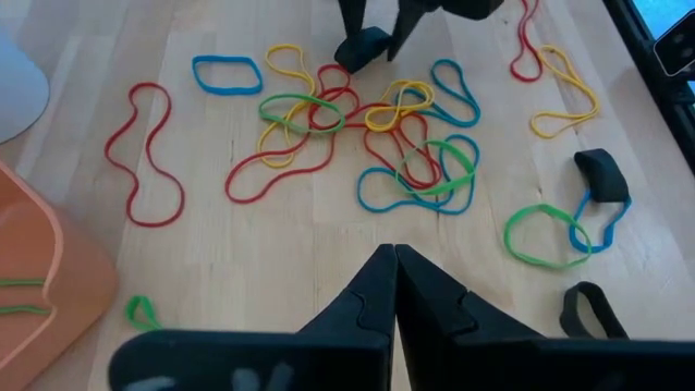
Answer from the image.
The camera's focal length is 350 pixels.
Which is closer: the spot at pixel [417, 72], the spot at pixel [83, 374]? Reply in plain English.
The closer one is the spot at pixel [83, 374].
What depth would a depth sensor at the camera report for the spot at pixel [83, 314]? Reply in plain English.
20.8 centimetres.
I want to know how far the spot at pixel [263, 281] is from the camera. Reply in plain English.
Estimated at 24.8 centimetres.
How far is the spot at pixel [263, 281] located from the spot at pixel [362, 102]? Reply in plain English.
My estimate is 17.7 centimetres.
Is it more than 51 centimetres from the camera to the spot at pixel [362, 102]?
No
